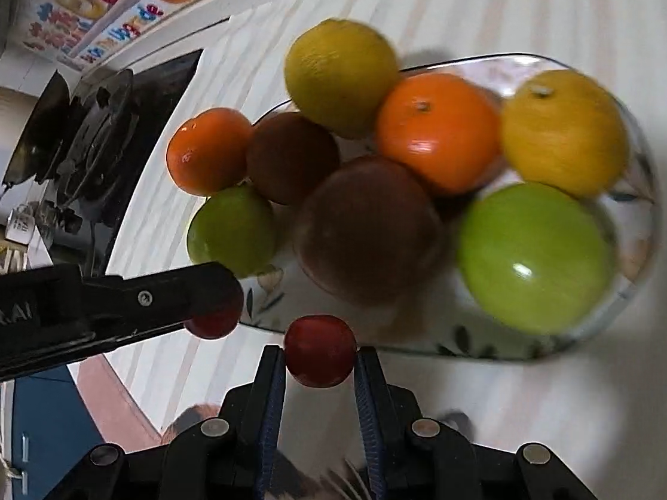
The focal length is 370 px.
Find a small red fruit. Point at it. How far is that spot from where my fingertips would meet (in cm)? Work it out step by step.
Where the fingertips would meet: at (321, 365), depth: about 12.9 cm
Small red fruit: at (319, 343), depth: about 11.3 cm
Ahead = object depth - fingertip depth = 11.3 - 12.9 = -1.6 cm
Right of the fingertips: about -0.1 cm
Down from the fingertips: about -1.2 cm
Total distance = sqrt(ahead^2 + right^2 + down^2) = sqrt((-1.6)^2 + (-0.1)^2 + (-1.2)^2) = 2.0 cm
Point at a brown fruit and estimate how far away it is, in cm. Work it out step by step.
Pixel: (369, 233)
Edges: (314, 282), (421, 186)
Span in the image = sqrt((421 - 314)^2 + (282 - 186)^2) = 144 px
Actual span: about 5.9 cm
Distance = focal length * actual span / span in the image = 370 * 5.9 / 144 = 15.2 cm
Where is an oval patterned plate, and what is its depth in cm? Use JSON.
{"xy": [438, 319], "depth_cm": 16.2}
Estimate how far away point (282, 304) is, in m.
0.22
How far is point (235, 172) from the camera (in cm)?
21.9
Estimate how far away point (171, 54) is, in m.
0.50
